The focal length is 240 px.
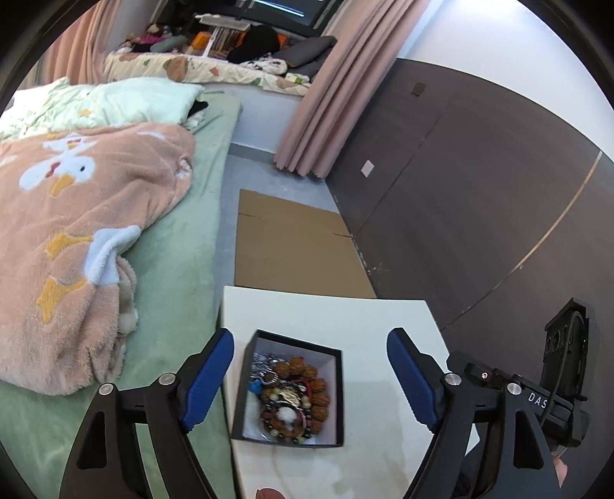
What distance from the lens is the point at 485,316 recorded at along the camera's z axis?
622 millimetres

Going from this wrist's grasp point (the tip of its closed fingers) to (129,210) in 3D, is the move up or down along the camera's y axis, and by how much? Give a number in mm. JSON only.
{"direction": "up", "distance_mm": 117}

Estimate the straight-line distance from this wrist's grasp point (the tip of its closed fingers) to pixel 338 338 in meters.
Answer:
0.228

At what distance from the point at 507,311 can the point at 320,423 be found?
0.706 meters

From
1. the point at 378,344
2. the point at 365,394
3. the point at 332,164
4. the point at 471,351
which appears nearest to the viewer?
the point at 365,394

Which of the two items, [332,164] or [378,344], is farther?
[332,164]

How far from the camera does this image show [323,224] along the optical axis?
137.1 cm

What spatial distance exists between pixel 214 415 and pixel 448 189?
1.025 meters

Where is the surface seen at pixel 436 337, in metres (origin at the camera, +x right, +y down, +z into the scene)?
(0.272, 0.152, 0.436)

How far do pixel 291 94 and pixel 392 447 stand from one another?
172.5 centimetres

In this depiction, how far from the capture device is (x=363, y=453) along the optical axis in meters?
0.228

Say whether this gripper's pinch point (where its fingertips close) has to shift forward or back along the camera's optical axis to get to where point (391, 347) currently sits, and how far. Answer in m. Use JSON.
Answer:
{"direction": "back", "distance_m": 0.025}

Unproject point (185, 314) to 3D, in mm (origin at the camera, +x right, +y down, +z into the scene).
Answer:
(-155, 59, 263)

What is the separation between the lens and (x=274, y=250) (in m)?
1.060

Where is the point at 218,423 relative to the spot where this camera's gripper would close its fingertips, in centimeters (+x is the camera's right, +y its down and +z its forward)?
(-9.6, 13.2, 6.9)

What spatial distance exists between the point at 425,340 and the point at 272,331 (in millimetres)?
309

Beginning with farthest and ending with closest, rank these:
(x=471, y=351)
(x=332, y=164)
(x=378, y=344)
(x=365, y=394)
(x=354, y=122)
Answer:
(x=332, y=164) > (x=354, y=122) > (x=471, y=351) > (x=378, y=344) > (x=365, y=394)

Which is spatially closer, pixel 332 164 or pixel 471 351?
pixel 471 351

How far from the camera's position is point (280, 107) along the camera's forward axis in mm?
1313

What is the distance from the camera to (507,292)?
56.1cm

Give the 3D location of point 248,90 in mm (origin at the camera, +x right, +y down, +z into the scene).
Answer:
(-386, -1126, 1160)

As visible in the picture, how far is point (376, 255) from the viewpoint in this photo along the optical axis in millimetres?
1176

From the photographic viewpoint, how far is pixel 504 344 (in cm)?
53.2

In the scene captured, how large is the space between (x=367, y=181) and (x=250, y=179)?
0.720 metres

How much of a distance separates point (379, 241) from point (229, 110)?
38.62 inches

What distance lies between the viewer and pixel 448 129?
31.26 inches

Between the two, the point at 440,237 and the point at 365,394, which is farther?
the point at 440,237
